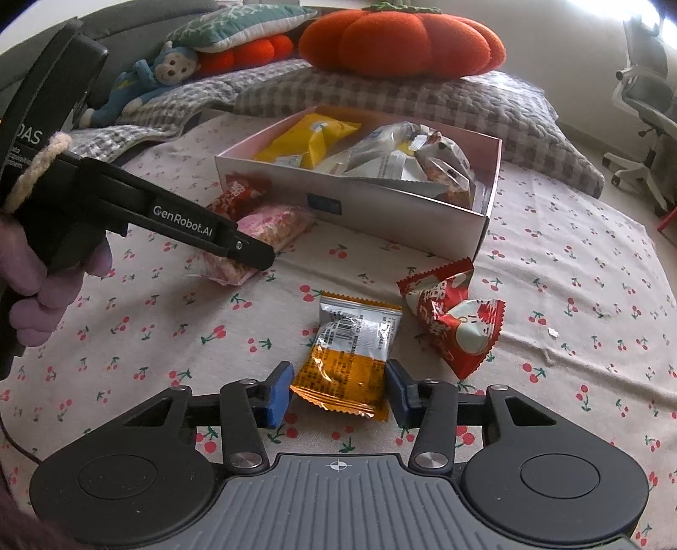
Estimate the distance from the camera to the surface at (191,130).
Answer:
19in
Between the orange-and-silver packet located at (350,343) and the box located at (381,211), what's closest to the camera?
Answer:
The orange-and-silver packet
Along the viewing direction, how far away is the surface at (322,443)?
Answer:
6in
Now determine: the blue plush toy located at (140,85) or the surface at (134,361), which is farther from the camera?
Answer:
The blue plush toy located at (140,85)
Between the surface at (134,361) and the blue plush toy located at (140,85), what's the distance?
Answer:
30in
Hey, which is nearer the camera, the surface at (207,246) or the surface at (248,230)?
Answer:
The surface at (207,246)
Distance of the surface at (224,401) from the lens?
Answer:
3in
